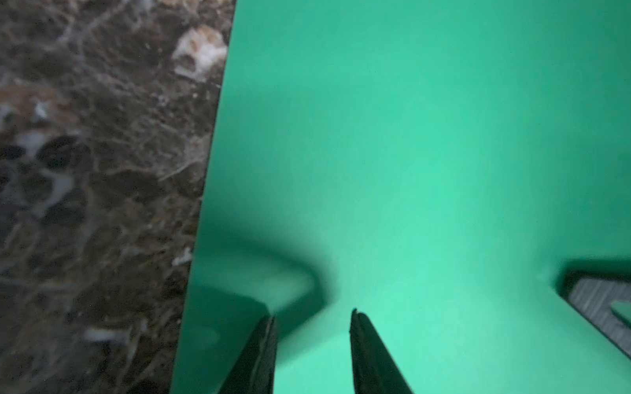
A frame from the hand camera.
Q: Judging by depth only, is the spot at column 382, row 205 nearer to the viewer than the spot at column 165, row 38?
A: no
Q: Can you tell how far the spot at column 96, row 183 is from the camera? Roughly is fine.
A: 3 inches
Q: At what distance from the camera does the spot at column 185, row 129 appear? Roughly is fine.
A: 3 inches
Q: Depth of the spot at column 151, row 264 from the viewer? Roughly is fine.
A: 3 inches
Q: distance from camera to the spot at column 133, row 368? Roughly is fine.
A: 3 inches
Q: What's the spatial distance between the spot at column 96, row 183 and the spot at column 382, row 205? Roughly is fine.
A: 3 inches
